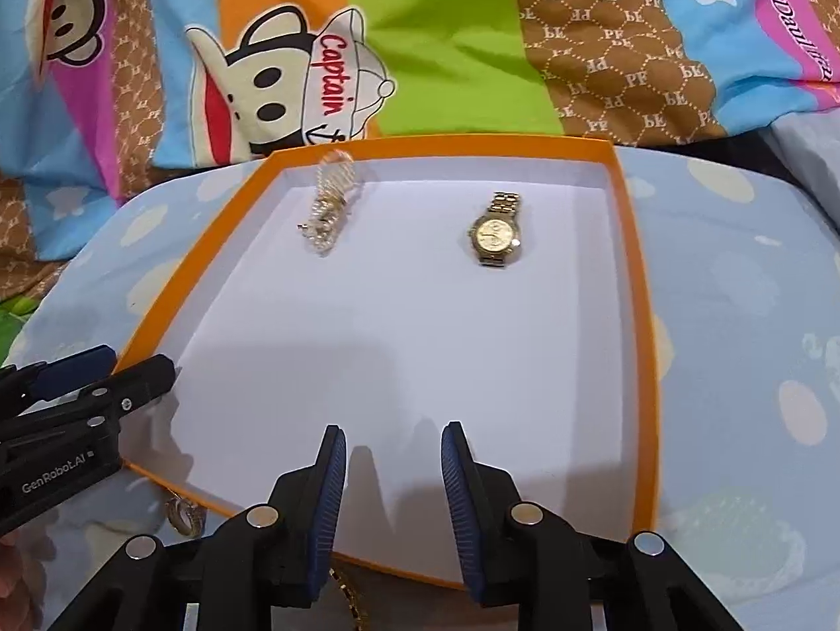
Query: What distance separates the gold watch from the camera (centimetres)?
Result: 17.9
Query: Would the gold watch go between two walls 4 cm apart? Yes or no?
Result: yes
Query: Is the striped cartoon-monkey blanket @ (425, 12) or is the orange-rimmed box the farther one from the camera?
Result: striped cartoon-monkey blanket
